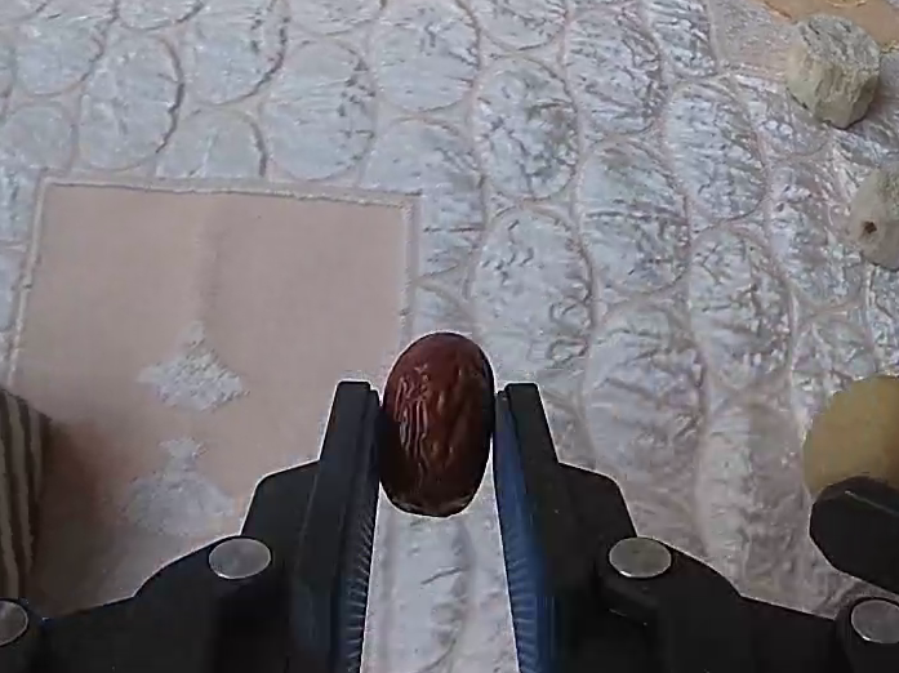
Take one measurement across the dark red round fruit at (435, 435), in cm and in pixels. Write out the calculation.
Physical size ≈ 2.9 cm
Opposite edges: (432, 516), (441, 333)
Size in pixels = √((441 - 432)² + (516 - 333)²) = 183 px
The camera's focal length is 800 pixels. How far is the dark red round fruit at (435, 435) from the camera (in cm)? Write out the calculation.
Depth = focal length · physical size / size in pixels = 800 · 2.9 / 183 = 12.7 cm
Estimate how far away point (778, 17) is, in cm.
24.0
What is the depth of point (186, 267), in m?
0.19
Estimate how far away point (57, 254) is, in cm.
19.1
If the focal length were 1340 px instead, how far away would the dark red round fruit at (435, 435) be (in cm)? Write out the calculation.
Depth = focal length · physical size / size in pixels = 1340 · 2.9 / 183 = 21.2 cm
